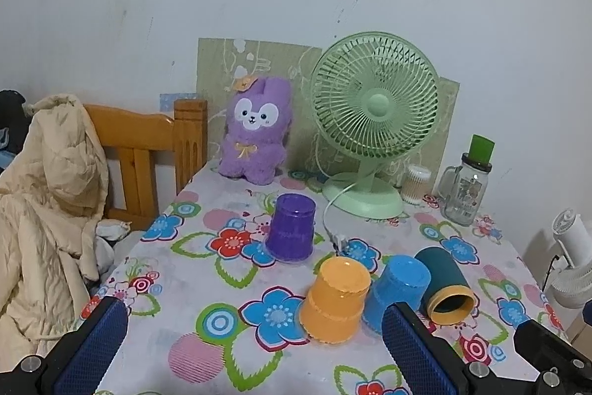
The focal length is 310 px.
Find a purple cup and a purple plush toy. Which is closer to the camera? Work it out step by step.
Purple cup: pixel (289, 242), depth ~ 40.3 cm
Purple plush toy: pixel (259, 111), depth ~ 58.9 cm
Depths: 40.3 < 58.9
Closer to the camera: purple cup
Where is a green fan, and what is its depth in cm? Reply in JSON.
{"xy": [372, 84], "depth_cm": 40.4}
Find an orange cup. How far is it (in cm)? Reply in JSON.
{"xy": [331, 312], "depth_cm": 27.7}
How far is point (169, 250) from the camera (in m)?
0.424
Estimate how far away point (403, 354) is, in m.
0.088
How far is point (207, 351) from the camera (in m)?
0.286
